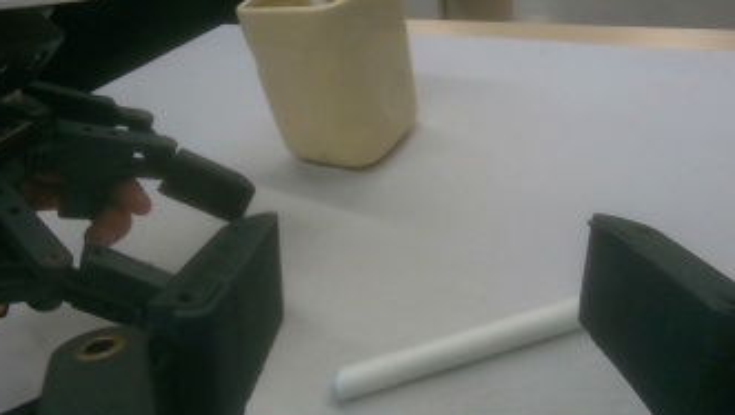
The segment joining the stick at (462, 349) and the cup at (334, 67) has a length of 0.17 meters.
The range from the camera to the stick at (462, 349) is 0.20 meters.
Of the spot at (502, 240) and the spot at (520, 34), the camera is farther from the spot at (520, 34).
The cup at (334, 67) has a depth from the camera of 0.28 meters.
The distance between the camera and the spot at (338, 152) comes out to 0.32 meters.
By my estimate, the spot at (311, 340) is 0.23 meters from the camera.
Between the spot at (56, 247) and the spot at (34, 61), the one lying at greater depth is the spot at (34, 61).
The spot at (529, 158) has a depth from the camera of 0.30 meters.
